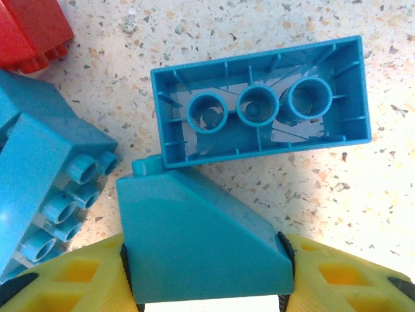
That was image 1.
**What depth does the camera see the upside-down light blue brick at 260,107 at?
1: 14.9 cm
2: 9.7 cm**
2: 9.7 cm

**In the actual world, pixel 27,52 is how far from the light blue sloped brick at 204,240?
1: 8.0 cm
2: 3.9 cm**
1: 8.0 cm

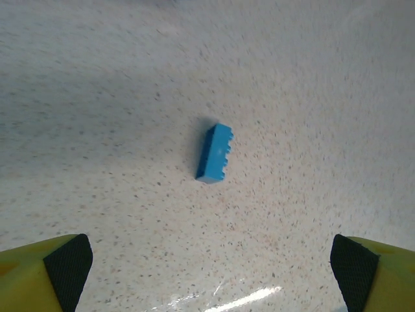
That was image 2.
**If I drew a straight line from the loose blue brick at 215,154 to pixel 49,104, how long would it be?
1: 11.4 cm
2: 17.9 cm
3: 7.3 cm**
2: 17.9 cm

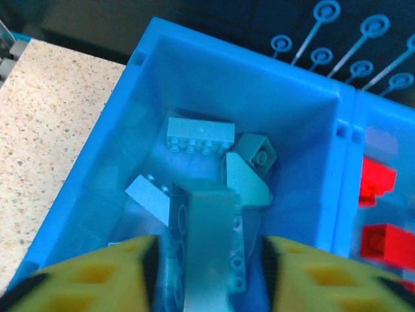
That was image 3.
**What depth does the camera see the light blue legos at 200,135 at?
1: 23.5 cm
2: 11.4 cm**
1: 23.5 cm

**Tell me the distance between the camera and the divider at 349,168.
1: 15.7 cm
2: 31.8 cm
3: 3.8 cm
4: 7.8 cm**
1: 15.7 cm

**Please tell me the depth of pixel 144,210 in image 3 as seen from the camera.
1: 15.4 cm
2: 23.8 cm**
2: 23.8 cm

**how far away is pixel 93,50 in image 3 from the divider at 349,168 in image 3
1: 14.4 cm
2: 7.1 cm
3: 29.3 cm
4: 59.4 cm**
3: 29.3 cm

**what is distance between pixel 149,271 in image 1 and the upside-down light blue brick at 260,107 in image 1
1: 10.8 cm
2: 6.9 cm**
2: 6.9 cm

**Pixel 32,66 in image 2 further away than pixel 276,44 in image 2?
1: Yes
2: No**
2: No

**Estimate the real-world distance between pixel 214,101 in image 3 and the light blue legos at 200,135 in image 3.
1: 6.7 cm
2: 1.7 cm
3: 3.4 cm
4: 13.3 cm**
3: 3.4 cm

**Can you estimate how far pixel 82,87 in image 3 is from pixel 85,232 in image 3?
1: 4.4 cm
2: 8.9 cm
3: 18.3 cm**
3: 18.3 cm

